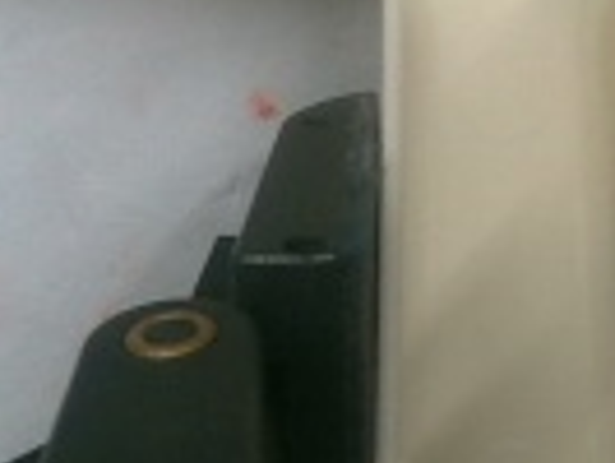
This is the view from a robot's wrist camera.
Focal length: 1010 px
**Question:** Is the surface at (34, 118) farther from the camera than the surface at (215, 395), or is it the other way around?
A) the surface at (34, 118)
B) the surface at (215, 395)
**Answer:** A

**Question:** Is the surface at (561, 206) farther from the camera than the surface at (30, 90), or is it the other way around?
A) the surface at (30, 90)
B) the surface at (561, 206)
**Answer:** A

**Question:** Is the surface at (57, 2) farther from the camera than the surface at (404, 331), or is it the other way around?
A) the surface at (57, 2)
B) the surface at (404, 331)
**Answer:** A

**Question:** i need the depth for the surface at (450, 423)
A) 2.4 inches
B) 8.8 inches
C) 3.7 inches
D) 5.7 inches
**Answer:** C

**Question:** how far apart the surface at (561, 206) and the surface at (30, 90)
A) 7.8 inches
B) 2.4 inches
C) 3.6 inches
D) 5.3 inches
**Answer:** B

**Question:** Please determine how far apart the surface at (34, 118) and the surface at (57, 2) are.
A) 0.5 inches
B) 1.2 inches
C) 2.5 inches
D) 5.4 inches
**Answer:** A

